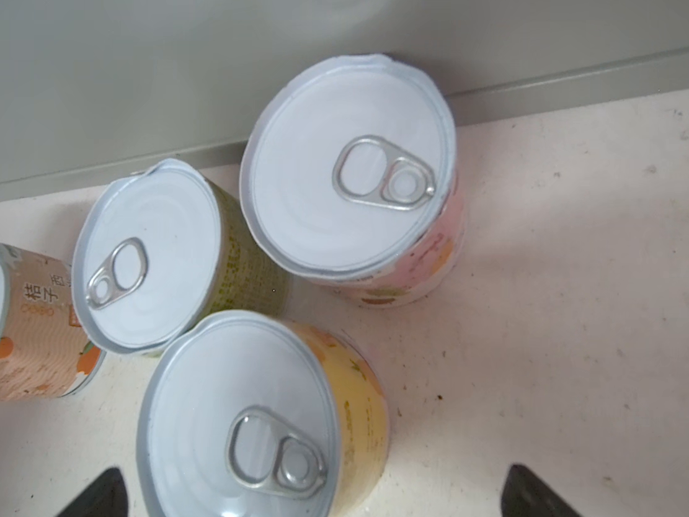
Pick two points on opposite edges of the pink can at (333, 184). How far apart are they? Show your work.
Real span ≈ 7.4 cm
Edges: (241, 196), (456, 170)
Apparent span = √((456 − 241)² + (196 − 170)²) = 217 px
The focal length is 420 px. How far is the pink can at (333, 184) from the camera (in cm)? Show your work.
Depth = focal length × real span ÷ apparent span = 420 × 7.4 ÷ 217 = 14.3 cm
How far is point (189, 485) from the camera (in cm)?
13.5
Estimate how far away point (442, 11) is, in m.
0.132
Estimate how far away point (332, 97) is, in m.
0.146
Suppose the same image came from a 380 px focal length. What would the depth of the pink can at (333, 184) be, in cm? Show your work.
Depth = focal length × real span ÷ apparent span = 380 × 7.4 ÷ 217 = 13.0 cm
